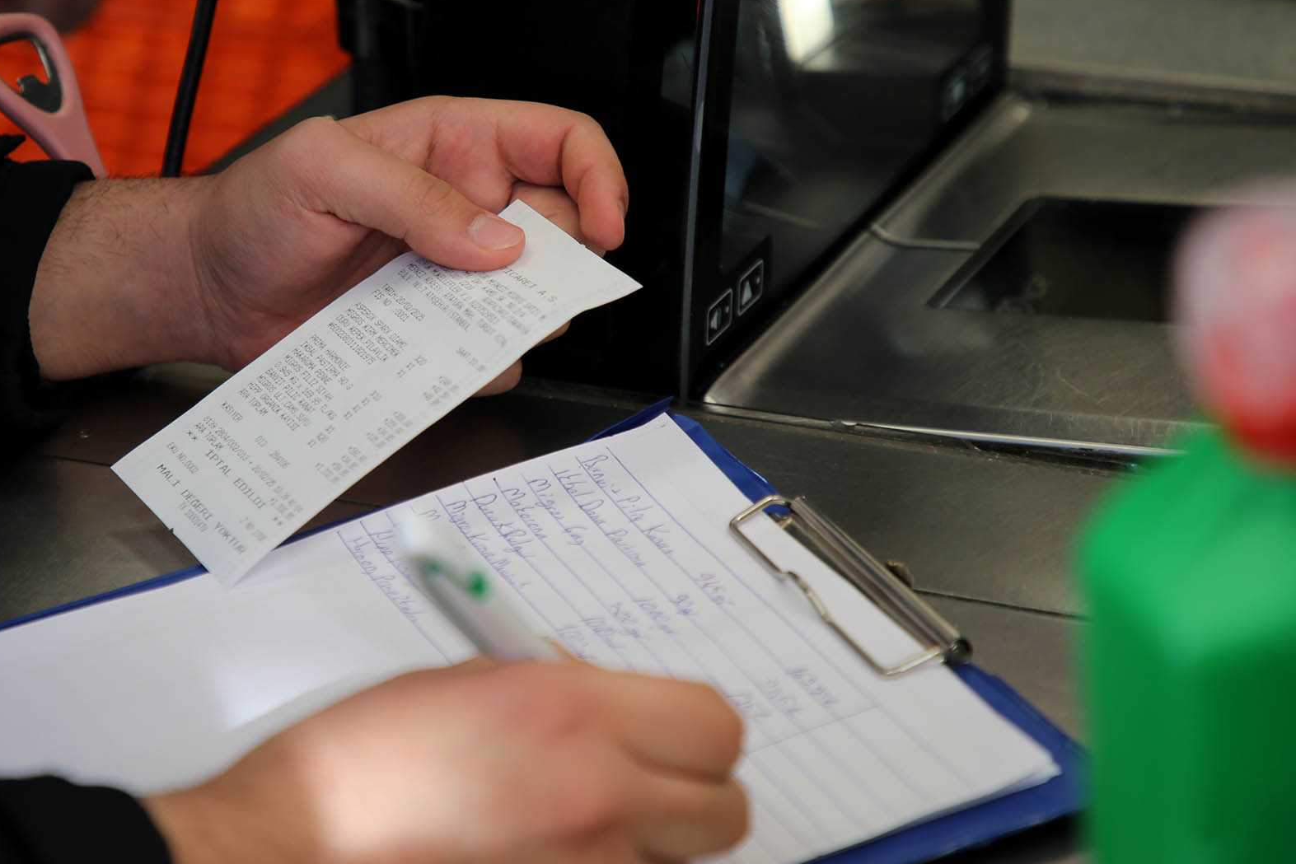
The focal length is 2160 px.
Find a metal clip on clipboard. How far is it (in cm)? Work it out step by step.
Location: (863, 581)
Opposite edges: (754, 502), (961, 662)
Span in pixels = √((961 − 754)² + (662 − 502)²) = 262 px
Real span ≈ 6.2 cm
Distance = focal length × real span ÷ span in pixels = 2160 × 6.2 ÷ 262 = 51.1 cm
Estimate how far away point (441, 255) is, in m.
0.590
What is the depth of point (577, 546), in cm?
54.4
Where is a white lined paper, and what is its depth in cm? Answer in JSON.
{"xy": [367, 624], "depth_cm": 52.6}
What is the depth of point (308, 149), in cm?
62.1
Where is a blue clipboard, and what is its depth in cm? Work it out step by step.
Location: (927, 830)
Opposite edges: (650, 410), (966, 845)
Span in pixels = √((966 − 650)² + (845 − 410)²) = 538 px
Real span ≈ 11.1 cm
Distance = focal length × real span ÷ span in pixels = 2160 × 11.1 ÷ 538 = 44.6 cm
